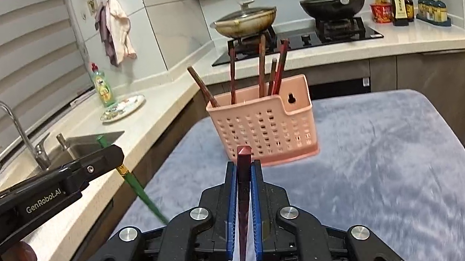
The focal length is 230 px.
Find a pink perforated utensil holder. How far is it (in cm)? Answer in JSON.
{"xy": [277, 125], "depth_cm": 40.5}
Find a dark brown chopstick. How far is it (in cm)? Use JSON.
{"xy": [207, 95], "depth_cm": 44.1}
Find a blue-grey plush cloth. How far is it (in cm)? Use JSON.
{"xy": [390, 168], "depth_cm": 32.9}
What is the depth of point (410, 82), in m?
0.747
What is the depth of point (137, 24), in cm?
86.4
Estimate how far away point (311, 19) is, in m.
1.235
